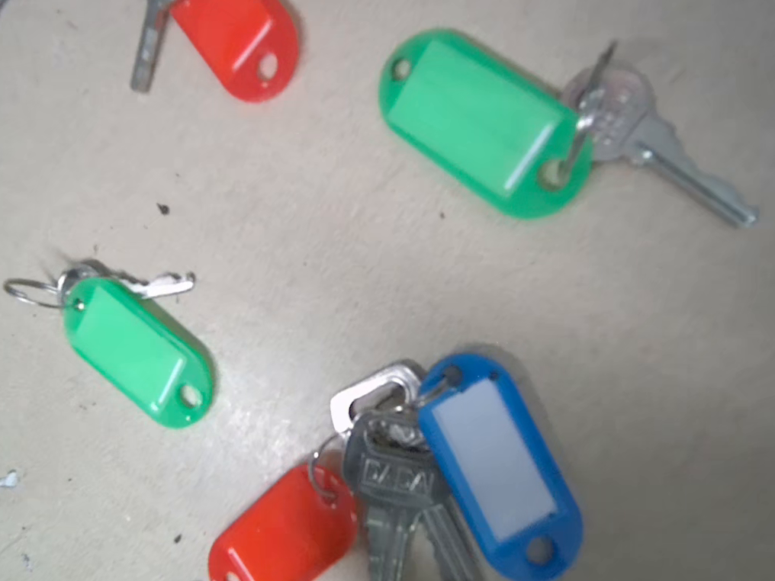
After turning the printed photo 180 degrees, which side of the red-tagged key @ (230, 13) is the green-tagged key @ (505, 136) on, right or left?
Left.
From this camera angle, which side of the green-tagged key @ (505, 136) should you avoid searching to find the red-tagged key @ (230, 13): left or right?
Right.
